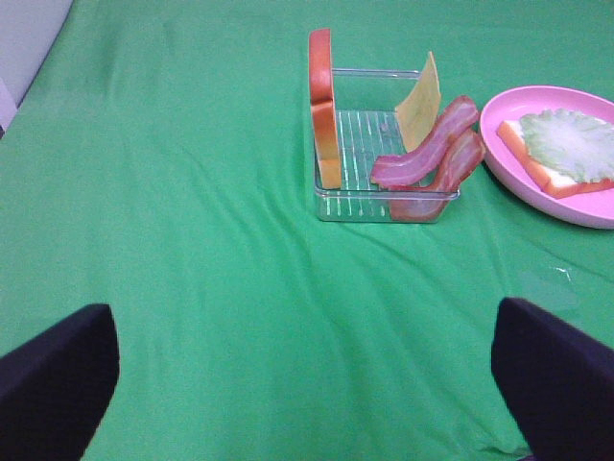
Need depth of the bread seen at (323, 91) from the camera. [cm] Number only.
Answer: 41.1
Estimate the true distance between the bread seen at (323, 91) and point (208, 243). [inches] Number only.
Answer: 6.8
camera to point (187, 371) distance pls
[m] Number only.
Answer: 0.361
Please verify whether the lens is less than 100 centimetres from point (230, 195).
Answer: Yes.
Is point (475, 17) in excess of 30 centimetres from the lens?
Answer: Yes.
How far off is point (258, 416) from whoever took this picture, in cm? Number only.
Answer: 34.3
